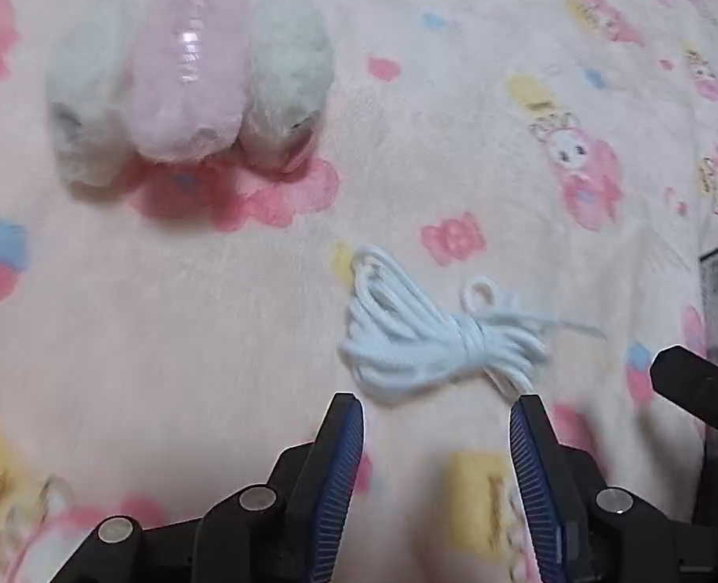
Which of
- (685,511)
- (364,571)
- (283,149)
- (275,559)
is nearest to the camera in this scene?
(275,559)

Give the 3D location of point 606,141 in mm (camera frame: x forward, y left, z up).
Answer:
(279, -160, 100)

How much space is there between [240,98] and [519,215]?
144mm

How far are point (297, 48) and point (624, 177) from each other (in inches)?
8.81

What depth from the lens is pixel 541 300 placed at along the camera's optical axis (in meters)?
0.21

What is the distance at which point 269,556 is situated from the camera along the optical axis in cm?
7.1

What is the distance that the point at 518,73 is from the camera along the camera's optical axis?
0.886 ft

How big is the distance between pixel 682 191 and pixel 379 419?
0.29 meters

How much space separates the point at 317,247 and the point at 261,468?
3.29 inches

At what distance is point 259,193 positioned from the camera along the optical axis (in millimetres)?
184

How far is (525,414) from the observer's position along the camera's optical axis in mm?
106

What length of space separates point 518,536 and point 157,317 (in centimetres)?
16.0

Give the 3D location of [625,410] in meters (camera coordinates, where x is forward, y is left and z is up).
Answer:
(0.210, -0.130, -0.061)

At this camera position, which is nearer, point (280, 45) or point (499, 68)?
point (280, 45)

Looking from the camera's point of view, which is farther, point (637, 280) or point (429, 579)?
point (637, 280)

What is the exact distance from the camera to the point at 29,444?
128 millimetres

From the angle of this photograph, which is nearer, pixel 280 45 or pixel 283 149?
pixel 280 45

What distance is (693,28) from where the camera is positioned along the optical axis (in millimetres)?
442

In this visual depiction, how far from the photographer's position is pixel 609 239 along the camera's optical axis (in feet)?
0.81

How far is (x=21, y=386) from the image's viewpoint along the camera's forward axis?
132 mm

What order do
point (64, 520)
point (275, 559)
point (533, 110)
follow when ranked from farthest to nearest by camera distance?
point (533, 110) → point (64, 520) → point (275, 559)

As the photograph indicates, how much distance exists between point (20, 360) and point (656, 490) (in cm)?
28.5

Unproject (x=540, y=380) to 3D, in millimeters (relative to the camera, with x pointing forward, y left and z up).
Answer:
(199, -78, -39)
